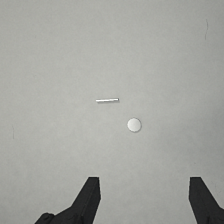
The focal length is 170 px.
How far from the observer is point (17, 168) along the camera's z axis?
329mm

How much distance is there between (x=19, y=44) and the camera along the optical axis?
29.0cm

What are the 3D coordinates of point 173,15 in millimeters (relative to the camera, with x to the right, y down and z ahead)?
(83, -129, 213)

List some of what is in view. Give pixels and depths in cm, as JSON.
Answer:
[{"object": "coin", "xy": [133, 124], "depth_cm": 24.9}]

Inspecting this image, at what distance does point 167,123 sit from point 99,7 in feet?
0.630

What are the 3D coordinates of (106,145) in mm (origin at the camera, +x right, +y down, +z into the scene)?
(-7, 53, 271)

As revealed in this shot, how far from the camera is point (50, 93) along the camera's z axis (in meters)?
0.287

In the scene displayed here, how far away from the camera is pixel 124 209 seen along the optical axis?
27.8cm

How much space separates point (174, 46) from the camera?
218mm

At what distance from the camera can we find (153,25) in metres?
0.223

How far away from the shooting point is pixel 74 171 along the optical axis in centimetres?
29.5

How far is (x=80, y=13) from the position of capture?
252 mm
